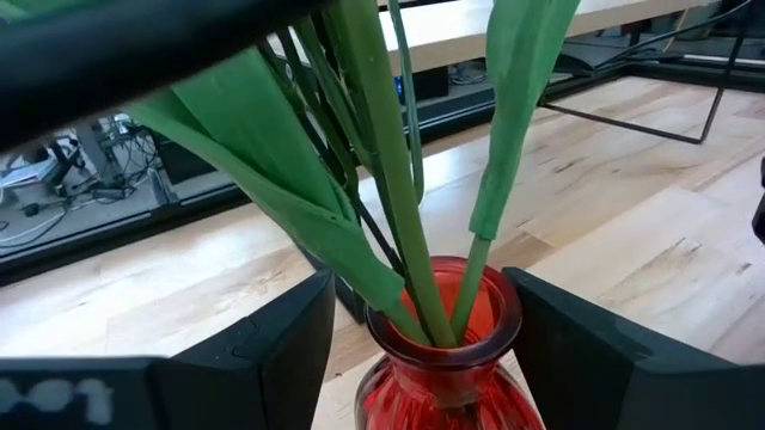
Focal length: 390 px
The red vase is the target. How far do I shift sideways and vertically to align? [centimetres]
0.2 centimetres right, then 1.1 centimetres down
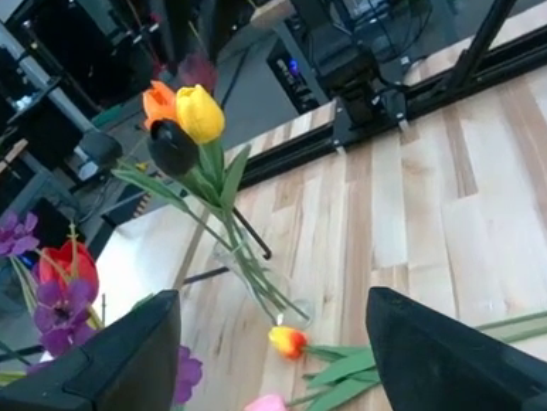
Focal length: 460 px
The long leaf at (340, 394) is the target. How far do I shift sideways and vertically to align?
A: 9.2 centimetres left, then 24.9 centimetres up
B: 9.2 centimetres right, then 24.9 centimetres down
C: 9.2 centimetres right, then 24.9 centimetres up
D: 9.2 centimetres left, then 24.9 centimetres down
B
